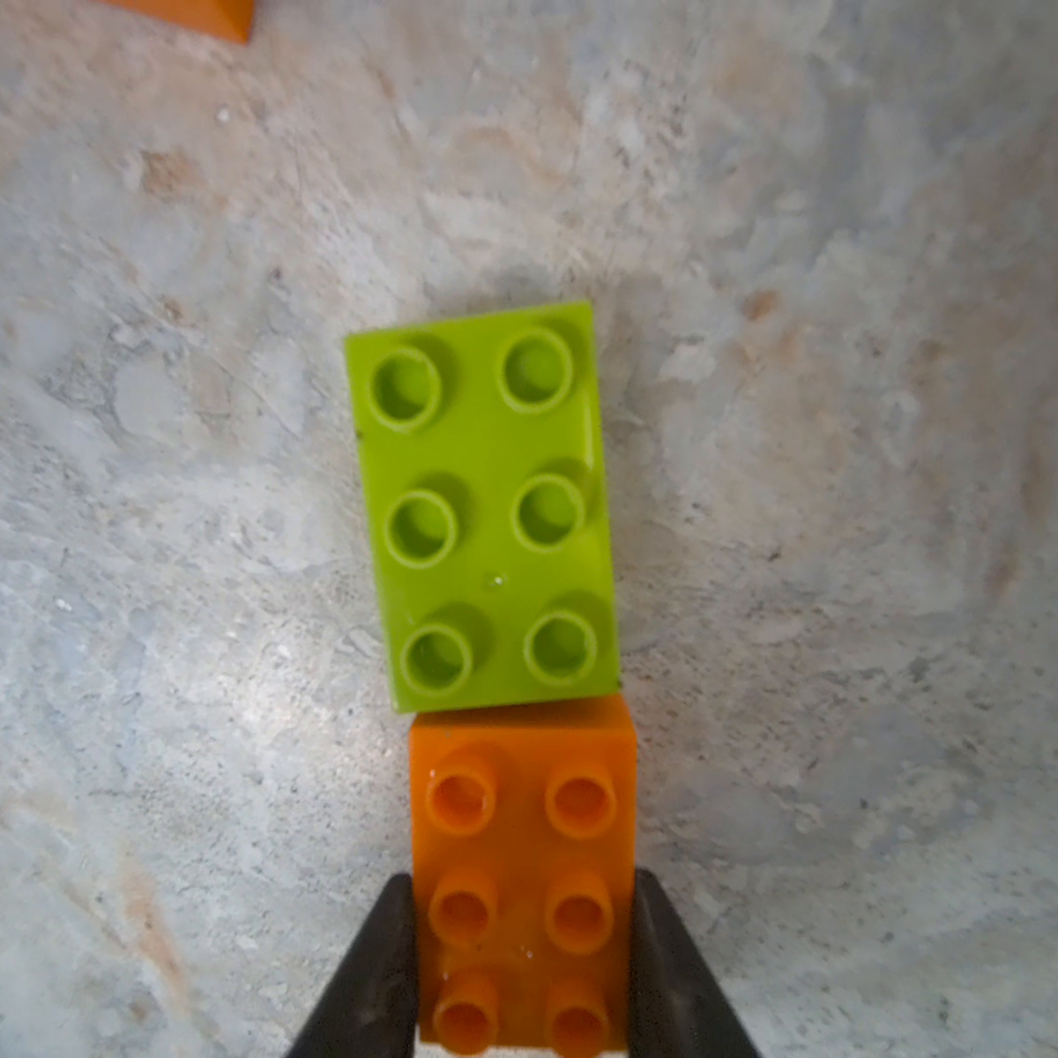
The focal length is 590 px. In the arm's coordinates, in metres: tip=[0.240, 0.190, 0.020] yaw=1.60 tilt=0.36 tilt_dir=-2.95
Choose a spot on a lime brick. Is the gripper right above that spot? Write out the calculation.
Lime brick: at (484, 502)
Where the gripper would land: (515, 899)
Error right in the picture ≈ -0.004 m
Error up in the picture ≈ 0.059 m
Picture right, in the arm's axes = (cos(yaw), sin(yaw)) = (cos(1.60), sin(1.60)) = (-0.029, 1.000)
Picture up, in the arm's axes = (-sin(yaw), cos(yaw)) = (-1.000, -0.029)
Move = error right · picture right + error up · picture up = -0.004 · (-0.029, 1.000) + 0.059 · (-1.000, -0.029) = (-0.059, -0.006) m
Goal = tip + move = (0.240, 0.190) + (-0.059, -0.006) = (0.181, 0.184) m
Distance to move = √((-0.059)² + (-0.006)²) = 0.059 m
Lined up (within 0.02 m)? 0.059 ≥ 0.02, so no
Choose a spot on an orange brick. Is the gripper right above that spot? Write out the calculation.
Orange brick: at (519, 824)
Where the gripper would land: (515, 899)
Error right in the picture ≈ 0.001 m
Error up in the picture ≈ 0.018 m
Picture right, in the arm's axes = (cos(yaw), sin(yaw)) = (cos(1.60), sin(1.60)) = (-0.029, 1.000)
Picture up, in the arm's axes = (-sin(yaw), cos(yaw)) = (-1.000, -0.029)
Move = error right · picture right + error up · picture up = 0.001 · (-0.029, 1.000) + 0.018 · (-1.000, -0.029) = (-0.018, 0.000) m
Goal = tip + move = (0.240, 0.190) + (-0.018, 0.000) = (0.222, 0.190) m
Distance to move = √((-0.018)² + 0.000²) = 0.018 m
Lined up (within 0.02 m)? 0.018 < 0.02, so yes
